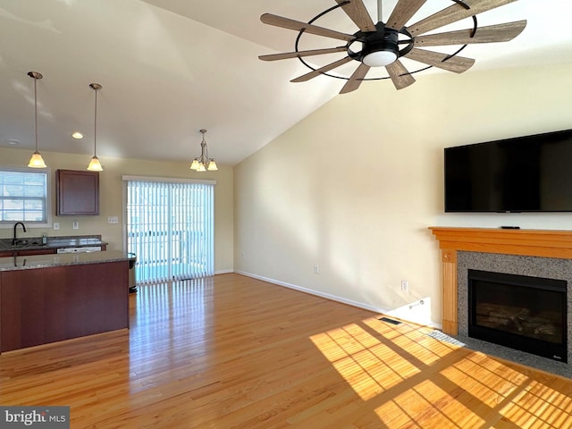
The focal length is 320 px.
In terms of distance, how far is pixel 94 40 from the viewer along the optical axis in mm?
3096

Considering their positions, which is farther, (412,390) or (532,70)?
(532,70)

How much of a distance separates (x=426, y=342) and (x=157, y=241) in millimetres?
5180

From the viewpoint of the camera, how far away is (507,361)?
3021mm

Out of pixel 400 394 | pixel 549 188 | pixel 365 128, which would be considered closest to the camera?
pixel 400 394

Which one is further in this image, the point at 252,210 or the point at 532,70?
the point at 252,210

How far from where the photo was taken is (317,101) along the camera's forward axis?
5160 mm

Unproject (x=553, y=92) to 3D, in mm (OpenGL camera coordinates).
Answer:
(2532, 1154, -3051)

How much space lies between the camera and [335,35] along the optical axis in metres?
1.81

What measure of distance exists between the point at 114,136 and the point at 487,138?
5.19 meters

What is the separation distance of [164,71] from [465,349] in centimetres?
443

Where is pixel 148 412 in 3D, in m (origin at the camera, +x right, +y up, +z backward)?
(-0.97, -1.39, -2.27)

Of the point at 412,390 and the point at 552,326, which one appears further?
the point at 552,326

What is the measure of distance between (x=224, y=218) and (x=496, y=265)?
553 cm

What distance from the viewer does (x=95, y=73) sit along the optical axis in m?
3.55

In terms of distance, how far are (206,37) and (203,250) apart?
473 cm

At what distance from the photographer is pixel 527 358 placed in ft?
10.0

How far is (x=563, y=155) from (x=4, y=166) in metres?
7.34

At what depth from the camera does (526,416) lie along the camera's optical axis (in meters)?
2.20

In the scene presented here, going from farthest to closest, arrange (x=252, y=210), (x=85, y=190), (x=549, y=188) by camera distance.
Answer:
(x=252, y=210)
(x=85, y=190)
(x=549, y=188)

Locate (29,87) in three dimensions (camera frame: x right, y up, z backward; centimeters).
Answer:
(-290, 144, -365)

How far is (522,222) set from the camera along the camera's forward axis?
326cm

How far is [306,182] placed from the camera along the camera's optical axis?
566cm
